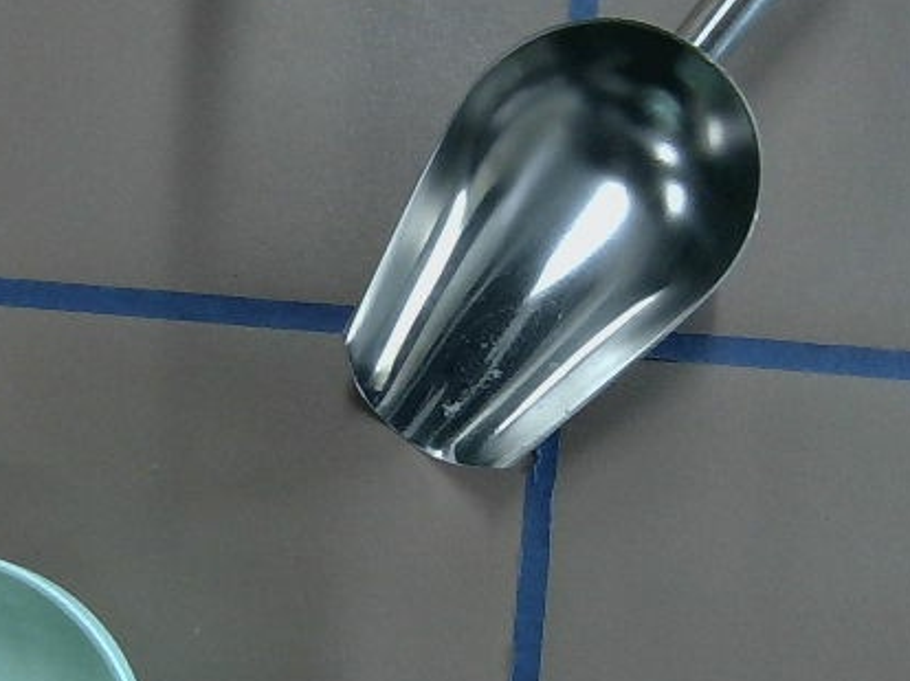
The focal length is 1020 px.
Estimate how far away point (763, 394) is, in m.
0.343
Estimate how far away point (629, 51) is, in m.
0.309
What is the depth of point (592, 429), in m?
0.346
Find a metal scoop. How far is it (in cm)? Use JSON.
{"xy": [559, 240], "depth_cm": 32.4}
